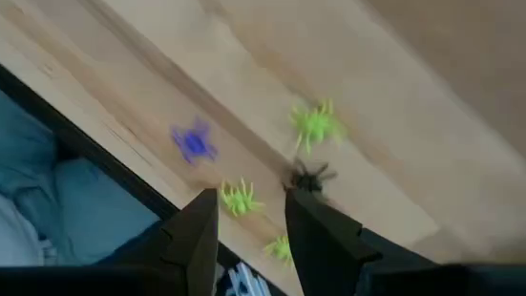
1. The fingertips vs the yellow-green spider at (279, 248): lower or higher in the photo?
higher
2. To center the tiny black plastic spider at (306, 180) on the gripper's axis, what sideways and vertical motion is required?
right by 4.1cm, down by 3.4cm
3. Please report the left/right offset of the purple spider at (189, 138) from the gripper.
left by 3.6cm
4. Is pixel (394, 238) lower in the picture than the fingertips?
yes
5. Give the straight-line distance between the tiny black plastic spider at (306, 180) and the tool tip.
9.9cm
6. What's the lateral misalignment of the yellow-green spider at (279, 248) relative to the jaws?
right by 2.9cm
